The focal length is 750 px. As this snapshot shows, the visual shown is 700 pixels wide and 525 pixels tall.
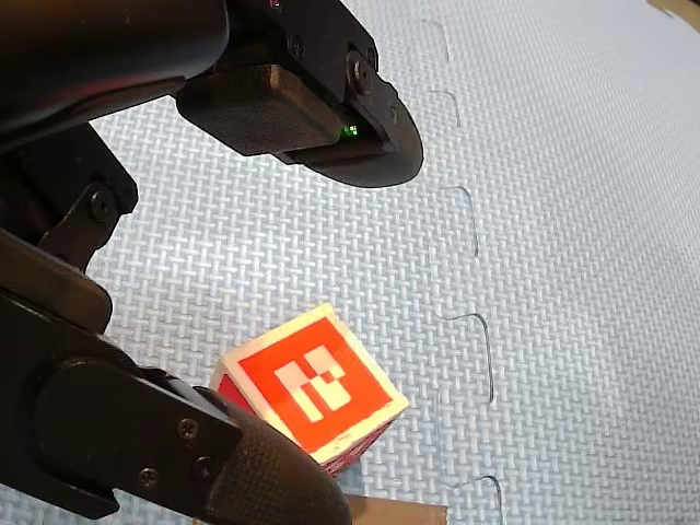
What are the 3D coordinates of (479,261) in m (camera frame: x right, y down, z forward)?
(0.055, -0.011, 0.217)

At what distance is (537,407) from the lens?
0.20 m

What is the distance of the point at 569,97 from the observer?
27.7 centimetres

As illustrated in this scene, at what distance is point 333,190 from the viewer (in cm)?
21.5

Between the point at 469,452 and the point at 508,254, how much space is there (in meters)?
0.07

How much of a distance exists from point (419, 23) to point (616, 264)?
0.400ft

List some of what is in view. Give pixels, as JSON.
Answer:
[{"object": "cube", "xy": [311, 388]}]

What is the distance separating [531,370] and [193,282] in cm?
9.8

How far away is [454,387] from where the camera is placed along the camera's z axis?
0.631ft

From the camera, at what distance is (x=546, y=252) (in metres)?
0.23

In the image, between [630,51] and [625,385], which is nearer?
[625,385]

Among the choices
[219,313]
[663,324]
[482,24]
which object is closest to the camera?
[219,313]

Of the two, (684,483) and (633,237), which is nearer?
(684,483)

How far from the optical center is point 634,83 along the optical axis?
30.5cm

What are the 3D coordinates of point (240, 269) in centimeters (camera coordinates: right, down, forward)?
(-1.5, -0.8, 19.3)

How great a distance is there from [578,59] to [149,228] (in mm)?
217

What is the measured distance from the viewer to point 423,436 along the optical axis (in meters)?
0.18

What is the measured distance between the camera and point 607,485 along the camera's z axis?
18.9 cm
